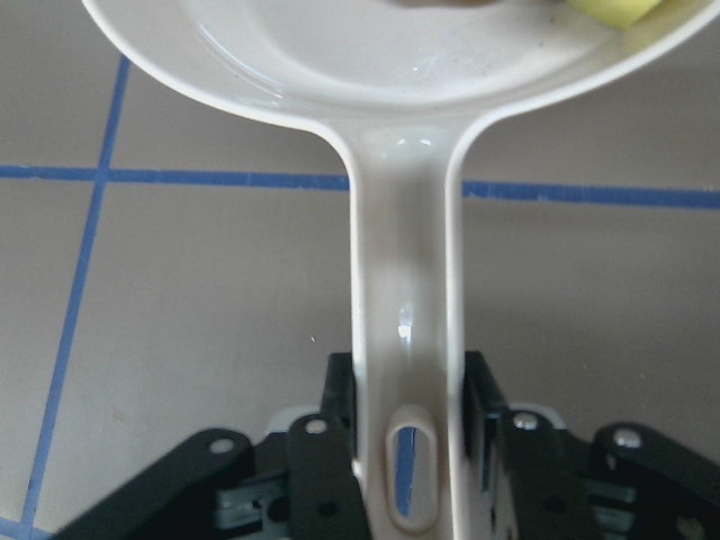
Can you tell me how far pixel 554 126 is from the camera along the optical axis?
0.292 metres

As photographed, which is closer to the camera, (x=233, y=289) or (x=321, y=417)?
(x=321, y=417)

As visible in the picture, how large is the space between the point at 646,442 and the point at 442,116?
0.325 feet

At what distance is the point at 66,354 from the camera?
1.131 ft

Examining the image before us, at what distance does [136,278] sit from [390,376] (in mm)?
246

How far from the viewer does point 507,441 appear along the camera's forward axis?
0.101 meters

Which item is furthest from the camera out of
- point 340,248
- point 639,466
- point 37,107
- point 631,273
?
point 37,107

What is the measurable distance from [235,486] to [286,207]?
238mm

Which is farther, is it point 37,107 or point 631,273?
point 37,107

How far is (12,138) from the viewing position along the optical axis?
0.388m

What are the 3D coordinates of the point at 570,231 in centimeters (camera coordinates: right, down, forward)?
(10.7, -2.0, 28.1)

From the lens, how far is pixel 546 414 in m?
0.112

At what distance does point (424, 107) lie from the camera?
0.178 metres

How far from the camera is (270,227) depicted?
1.061ft

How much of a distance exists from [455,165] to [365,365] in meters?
0.062

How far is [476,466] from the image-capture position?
0.434 ft

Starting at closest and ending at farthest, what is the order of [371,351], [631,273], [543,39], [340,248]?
[371,351]
[543,39]
[631,273]
[340,248]

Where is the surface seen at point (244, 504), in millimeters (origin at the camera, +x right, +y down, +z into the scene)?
(-24, 45, 100)

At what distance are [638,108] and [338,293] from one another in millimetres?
193

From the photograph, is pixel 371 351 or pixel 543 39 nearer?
pixel 371 351

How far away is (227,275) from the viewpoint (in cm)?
32.6

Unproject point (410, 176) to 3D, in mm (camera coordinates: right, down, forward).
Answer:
(12, -27, 154)

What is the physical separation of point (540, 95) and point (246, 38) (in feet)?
0.364
